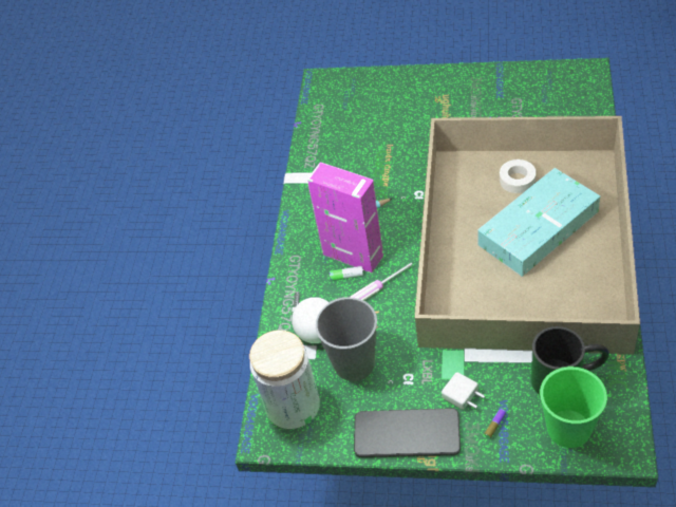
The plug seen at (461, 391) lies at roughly 1.34 meters from the camera.
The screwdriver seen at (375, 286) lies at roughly 1.48 meters from the camera.
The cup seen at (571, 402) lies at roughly 1.31 meters from the camera.
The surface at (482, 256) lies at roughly 1.50 meters from the camera.
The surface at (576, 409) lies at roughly 1.31 meters from the camera.
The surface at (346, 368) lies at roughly 1.36 meters from the camera.
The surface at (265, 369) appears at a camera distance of 1.26 meters.
